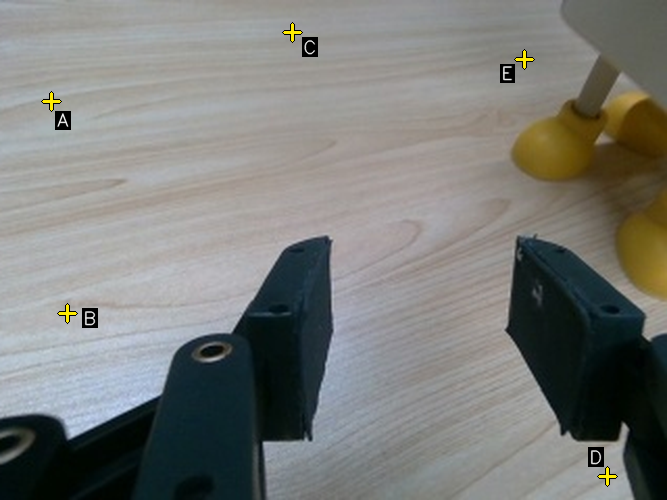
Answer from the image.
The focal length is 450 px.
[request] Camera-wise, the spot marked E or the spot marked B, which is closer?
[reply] The spot marked B
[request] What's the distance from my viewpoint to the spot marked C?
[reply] 29.3 centimetres
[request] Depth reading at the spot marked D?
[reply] 14.0 centimetres
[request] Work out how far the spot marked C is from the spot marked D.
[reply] 28.8 centimetres
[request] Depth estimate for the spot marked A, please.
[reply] 23.3 centimetres
